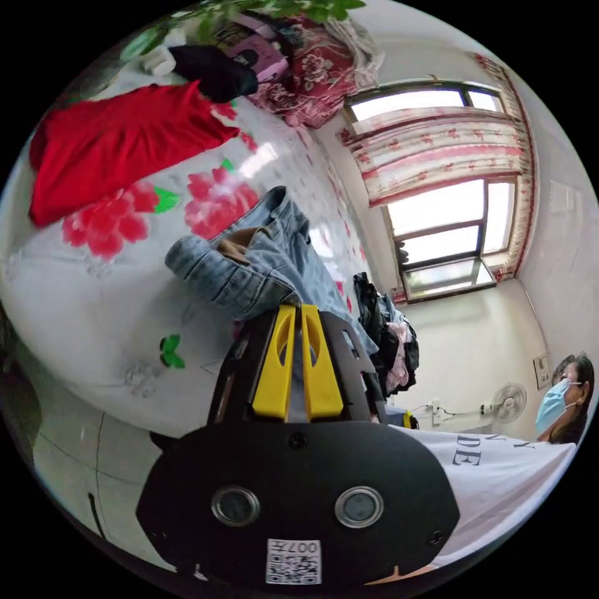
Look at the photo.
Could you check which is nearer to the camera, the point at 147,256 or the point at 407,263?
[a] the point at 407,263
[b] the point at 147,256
b
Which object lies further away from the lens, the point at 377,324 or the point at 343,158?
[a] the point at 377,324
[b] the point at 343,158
b
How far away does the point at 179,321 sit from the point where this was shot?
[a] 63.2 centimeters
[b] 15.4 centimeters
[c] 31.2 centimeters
b
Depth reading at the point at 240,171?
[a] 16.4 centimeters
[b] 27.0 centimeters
b
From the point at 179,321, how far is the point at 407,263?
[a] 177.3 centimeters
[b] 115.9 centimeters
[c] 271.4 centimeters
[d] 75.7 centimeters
c
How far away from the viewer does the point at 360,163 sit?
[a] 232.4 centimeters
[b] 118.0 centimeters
b
